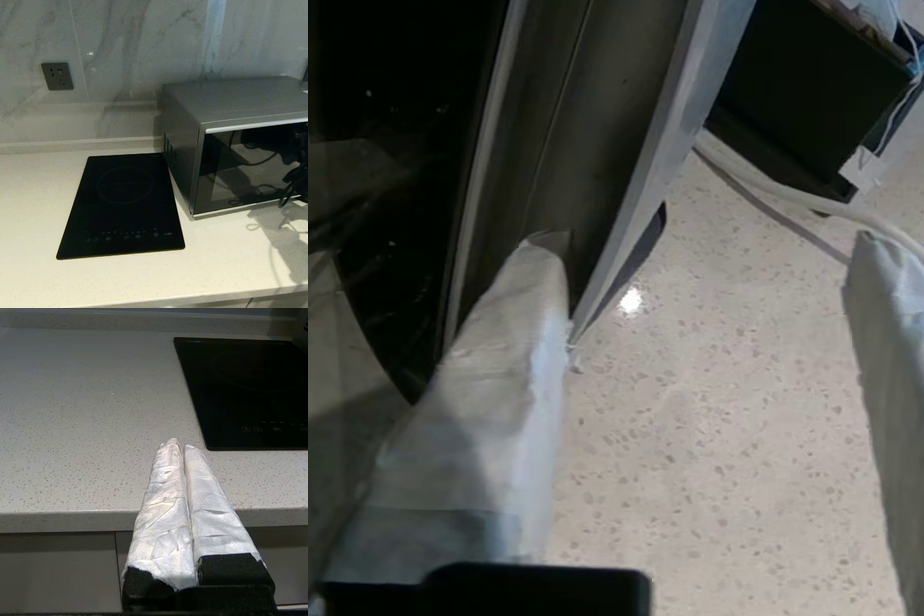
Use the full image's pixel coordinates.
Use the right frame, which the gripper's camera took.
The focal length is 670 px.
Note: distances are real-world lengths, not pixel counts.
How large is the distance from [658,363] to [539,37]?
195 mm

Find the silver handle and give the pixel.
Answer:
(690, 93)

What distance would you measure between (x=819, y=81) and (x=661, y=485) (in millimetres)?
226

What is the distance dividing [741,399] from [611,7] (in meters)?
0.218

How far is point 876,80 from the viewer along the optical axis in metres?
0.331

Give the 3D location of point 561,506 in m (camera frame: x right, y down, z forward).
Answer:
(-0.020, 0.072, 0.248)

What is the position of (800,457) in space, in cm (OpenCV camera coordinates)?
(8.1, 6.6, 29.2)

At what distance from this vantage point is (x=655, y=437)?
0.275m

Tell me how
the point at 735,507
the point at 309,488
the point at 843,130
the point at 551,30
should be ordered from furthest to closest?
the point at 843,130
the point at 735,507
the point at 309,488
the point at 551,30

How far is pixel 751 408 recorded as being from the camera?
297mm

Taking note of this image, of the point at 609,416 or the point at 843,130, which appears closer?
the point at 609,416

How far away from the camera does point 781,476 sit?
0.931 feet

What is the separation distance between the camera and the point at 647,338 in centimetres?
30.0

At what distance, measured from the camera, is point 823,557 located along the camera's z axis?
0.270m

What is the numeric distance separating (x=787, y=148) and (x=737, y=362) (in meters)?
0.143

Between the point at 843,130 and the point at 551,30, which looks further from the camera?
the point at 843,130

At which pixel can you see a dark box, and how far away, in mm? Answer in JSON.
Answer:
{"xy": [808, 92], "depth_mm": 353}

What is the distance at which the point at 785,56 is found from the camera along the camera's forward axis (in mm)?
347

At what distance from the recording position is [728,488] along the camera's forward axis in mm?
273
